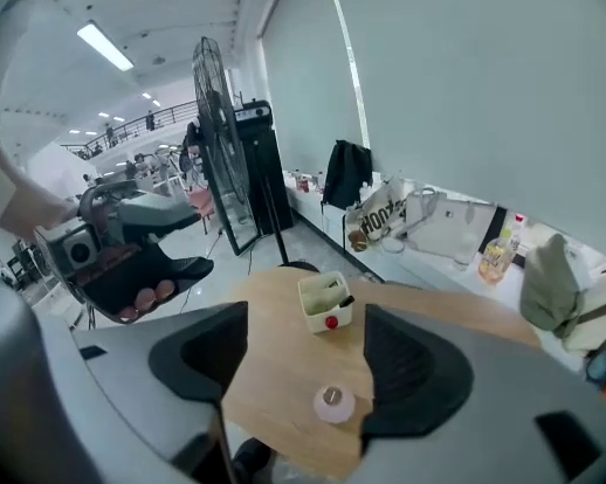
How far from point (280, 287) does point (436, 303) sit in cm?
50.9

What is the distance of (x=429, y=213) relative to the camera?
0.639 meters

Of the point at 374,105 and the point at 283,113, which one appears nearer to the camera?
the point at 374,105

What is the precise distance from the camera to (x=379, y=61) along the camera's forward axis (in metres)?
0.616

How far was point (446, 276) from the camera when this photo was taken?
23.12 inches

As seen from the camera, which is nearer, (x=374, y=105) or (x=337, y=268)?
(x=374, y=105)

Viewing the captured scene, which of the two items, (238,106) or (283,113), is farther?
(283,113)

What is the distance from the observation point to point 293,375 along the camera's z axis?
36.6cm

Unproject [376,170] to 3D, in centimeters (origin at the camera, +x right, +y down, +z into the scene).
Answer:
(49.1, -47.4, 106.0)

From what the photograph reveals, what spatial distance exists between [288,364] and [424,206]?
2.459 feet

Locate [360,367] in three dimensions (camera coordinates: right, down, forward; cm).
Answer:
(12.8, 28.9, 35.3)

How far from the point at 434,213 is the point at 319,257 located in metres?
1.065

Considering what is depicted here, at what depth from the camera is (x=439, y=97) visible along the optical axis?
1.572 feet

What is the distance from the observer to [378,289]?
53.9 cm

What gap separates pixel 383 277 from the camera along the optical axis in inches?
40.56

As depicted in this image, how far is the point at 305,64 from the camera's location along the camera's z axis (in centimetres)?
115.4

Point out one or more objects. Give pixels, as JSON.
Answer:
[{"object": "container", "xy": [335, 403]}]

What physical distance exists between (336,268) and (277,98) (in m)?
2.307
